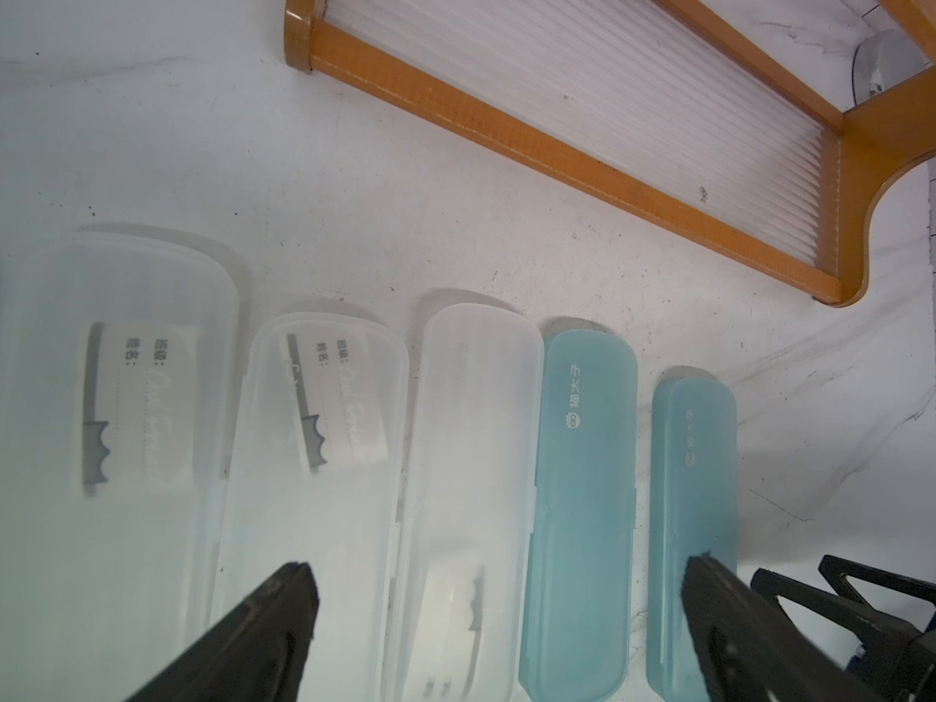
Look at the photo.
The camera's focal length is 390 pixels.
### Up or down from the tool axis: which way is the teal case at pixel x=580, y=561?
down

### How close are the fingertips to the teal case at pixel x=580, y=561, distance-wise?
18.4 centimetres

